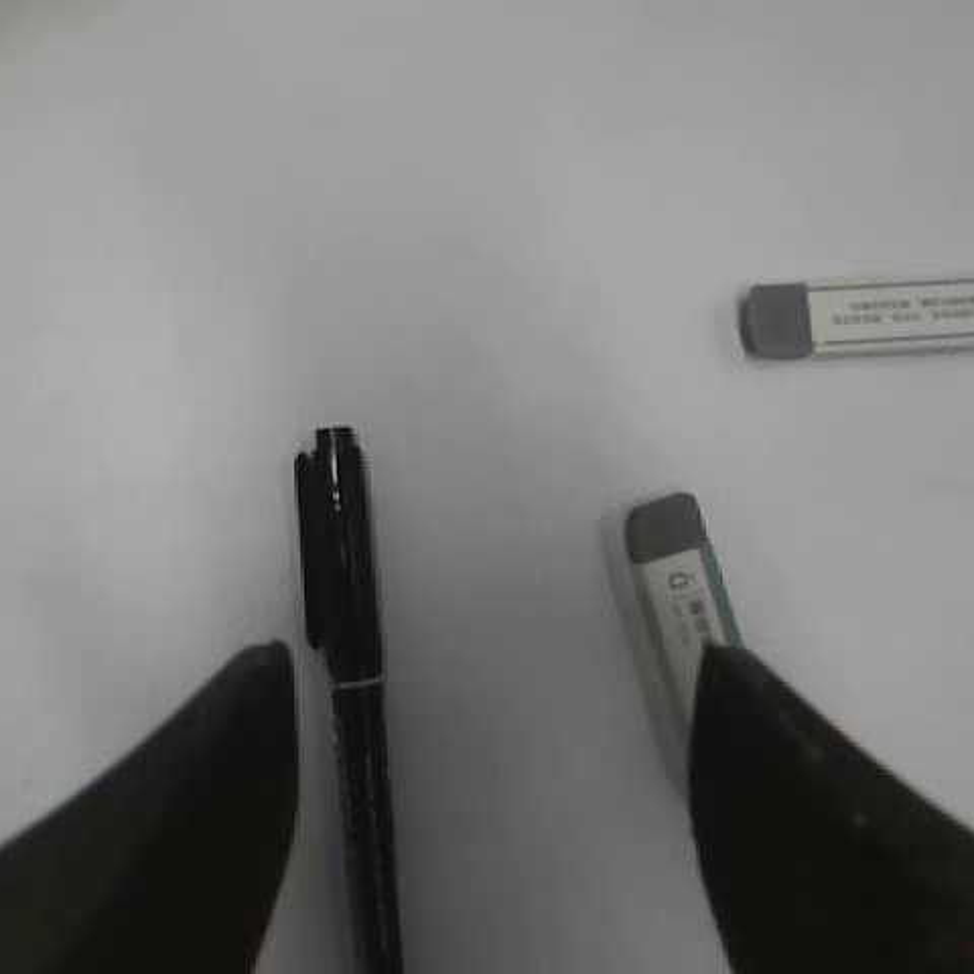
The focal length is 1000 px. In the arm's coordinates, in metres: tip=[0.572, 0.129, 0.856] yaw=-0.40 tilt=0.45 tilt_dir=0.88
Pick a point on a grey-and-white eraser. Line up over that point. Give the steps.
Grey-and-white eraser: pixel (883, 315)
Going straight down, the gripper lands at: (429, 648)
Offset right in the picture ≈ 0.094 m
Offset up in the picture ≈ 0.069 m
Picture right, in the arm's axes = (cos(yaw), sin(yaw)) = (cos(-0.40), sin(-0.40)) = (0.921, -0.389)
Picture up, in the arm's axes = (-sin(yaw), cos(yaw)) = (0.389, 0.921)
Move = offset right × picture right + offset up × picture up = 0.094 × (0.921, -0.389) + 0.069 × (0.389, 0.921) = (0.113, 0.027) m
New position = tip + move = (0.572, 0.129) + (0.113, 0.027) = (0.685, 0.156) m
Length of the move = √(0.113² + 0.027²) = 0.116 m
Lined up to begin with (within 0.02 m)? 0.116 ≥ 0.02, so no
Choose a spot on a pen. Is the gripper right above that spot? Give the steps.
Pen: pixel (341, 613)
Going straight down, the gripper lands at: (429, 648)
Offset right in the picture ≈ -0.017 m
Offset up in the picture ≈ 0.008 m
Picture right, in the arm's axes = (cos(yaw), sin(yaw)) = (cos(-0.40), sin(-0.40)) = (0.921, -0.389)
Picture up, in the arm's axes = (-sin(yaw), cos(yaw)) = (0.389, 0.921)
Move = offset right × picture right + offset up × picture up = -0.017 × (0.921, -0.389) + 0.008 × (0.389, 0.921) = (-0.013, 0.014) m
New position = tip + move = (0.572, 0.129) + (-0.013, 0.014) = (0.559, 0.143) m
Length of the move = √((-0.013)² + 0.014²) = 0.019 m
Lined up (within 0.02 m)? 0.019 < 0.02, so yes
